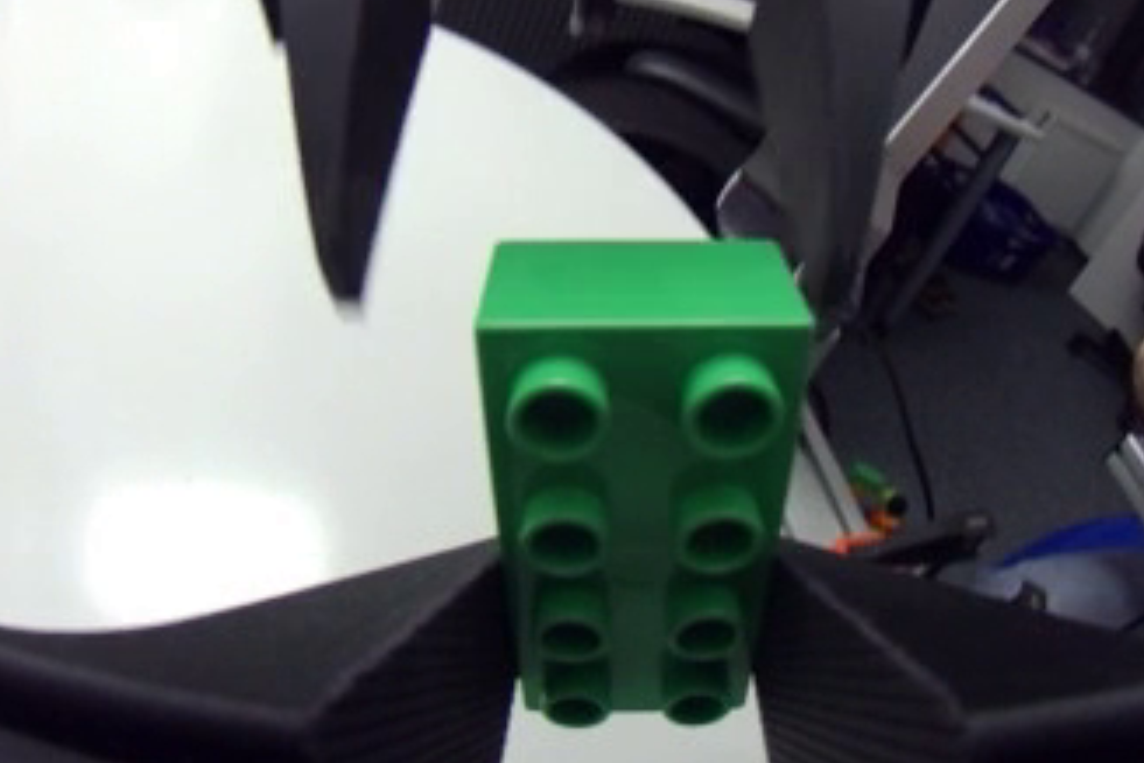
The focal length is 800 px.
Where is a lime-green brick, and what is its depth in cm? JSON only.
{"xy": [641, 334], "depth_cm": 7.5}
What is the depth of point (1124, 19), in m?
2.901
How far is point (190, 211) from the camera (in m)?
0.450
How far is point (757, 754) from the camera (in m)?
0.331
